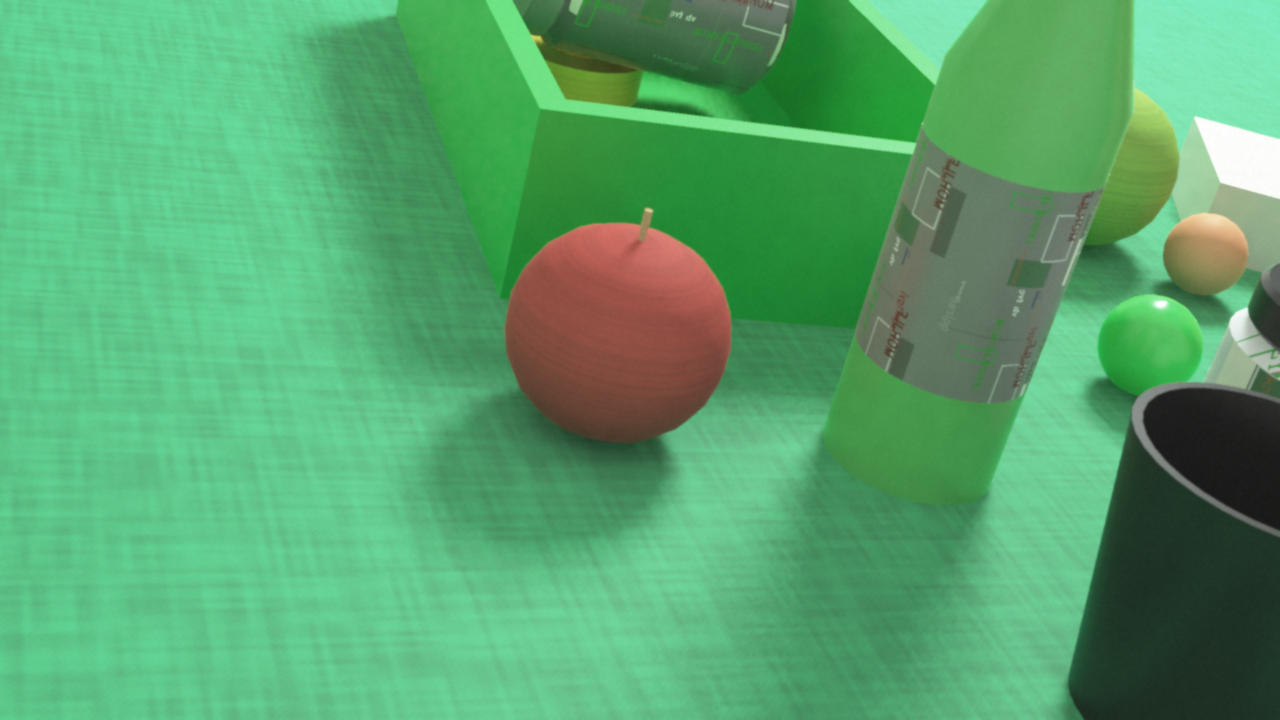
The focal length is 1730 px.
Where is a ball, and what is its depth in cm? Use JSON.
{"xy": [1149, 344], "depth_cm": 65.6}
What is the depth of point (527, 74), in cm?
62.1
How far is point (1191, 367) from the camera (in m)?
0.661
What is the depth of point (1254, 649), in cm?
44.1
